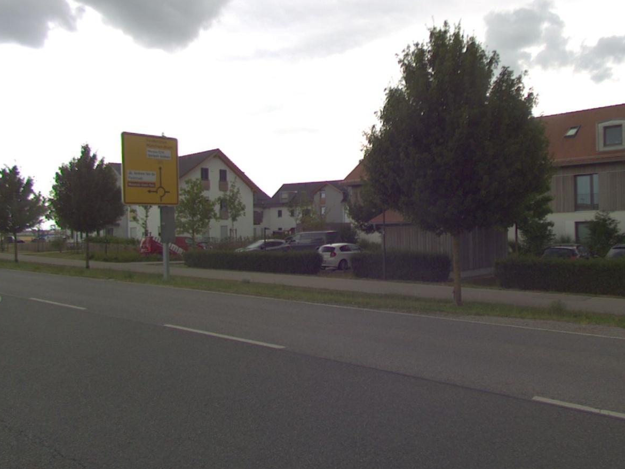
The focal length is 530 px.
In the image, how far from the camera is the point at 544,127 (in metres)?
12.3

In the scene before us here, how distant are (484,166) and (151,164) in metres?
14.5

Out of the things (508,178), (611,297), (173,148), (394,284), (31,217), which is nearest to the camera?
(508,178)

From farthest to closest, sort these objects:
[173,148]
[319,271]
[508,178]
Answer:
[319,271] > [173,148] > [508,178]

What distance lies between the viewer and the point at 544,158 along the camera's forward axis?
42.3 feet

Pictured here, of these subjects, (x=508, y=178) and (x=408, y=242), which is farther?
(x=408, y=242)

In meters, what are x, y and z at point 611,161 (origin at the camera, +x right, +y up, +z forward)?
(17.35, 4.10, 30.04)

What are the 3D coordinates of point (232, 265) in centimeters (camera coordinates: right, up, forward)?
(-449, -169, 3048)

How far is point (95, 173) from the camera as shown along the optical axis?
30.5 meters

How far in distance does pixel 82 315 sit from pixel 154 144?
13218 millimetres

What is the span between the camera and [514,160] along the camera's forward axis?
12234 millimetres

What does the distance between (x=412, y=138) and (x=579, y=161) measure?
23064 millimetres

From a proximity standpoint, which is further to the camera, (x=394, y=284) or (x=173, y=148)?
(x=173, y=148)

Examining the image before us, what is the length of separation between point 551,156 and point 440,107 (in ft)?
9.95

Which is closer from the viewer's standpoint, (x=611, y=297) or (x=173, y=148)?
(x=611, y=297)

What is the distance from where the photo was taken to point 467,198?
12842mm

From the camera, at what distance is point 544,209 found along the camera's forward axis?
2241cm

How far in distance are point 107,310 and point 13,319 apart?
176 centimetres

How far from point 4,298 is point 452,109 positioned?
11.6 m

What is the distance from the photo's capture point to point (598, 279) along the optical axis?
668 inches

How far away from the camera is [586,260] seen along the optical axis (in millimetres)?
17475

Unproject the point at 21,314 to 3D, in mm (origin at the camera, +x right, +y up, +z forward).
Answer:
(-5558, -1489, 10488)

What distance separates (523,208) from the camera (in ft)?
43.9
